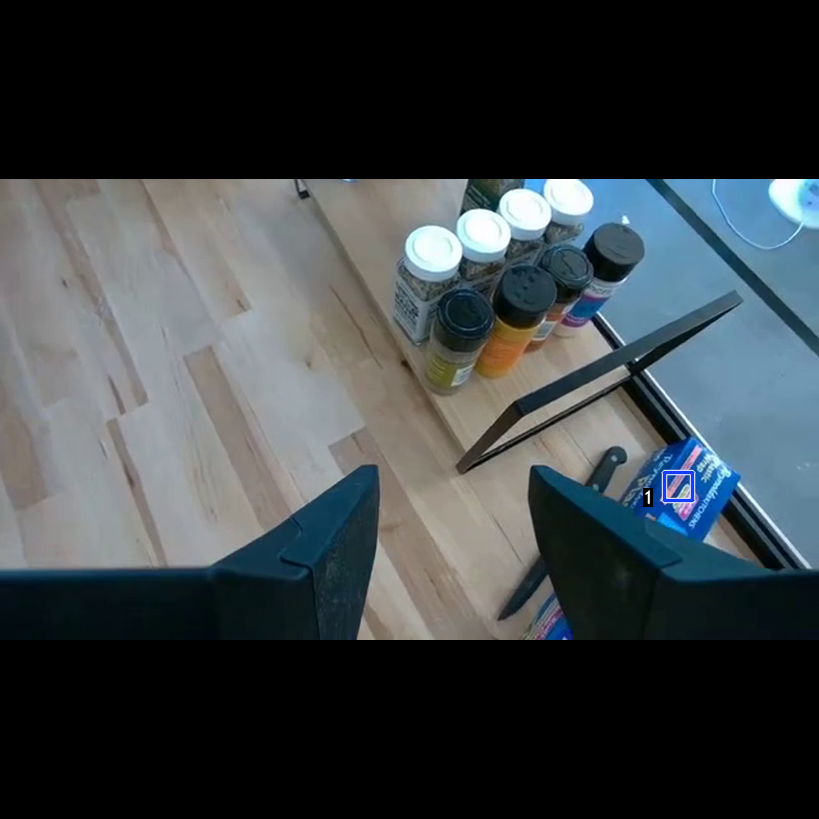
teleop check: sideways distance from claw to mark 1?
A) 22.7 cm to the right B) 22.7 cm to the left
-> A
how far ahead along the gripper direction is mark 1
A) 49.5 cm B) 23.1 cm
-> B
